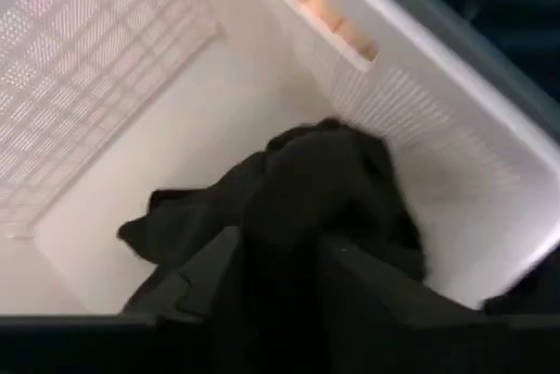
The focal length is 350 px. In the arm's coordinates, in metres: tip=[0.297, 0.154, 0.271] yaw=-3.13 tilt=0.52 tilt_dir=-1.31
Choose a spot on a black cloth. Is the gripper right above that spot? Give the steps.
Black cloth: pixel (288, 235)
Going straight down, the gripper lands at: (277, 243)
Error right in the image: about 0.003 m
Error up in the image: about 0.003 m
Image right, in the arm's axes = (cos(yaw), sin(yaw)) = (cos(-3.13), sin(-3.13)) = (-1.000, -0.012)
Image up, in the arm's axes = (-sin(yaw), cos(yaw)) = (0.012, -1.000)
Move = error right * image right + error up * image up = 0.003 * (-1.000, -0.012) + 0.003 * (0.012, -1.000) = (-0.003, -0.003) m
Target = tip + move = (0.297, 0.154) + (-0.003, -0.003) = (0.294, 0.151) m
Length of the move = sqrt((-0.003)^2 + (-0.003)^2) = 0.004 m
Lined up (within 0.02 m)? 0.004 < 0.02, so yes
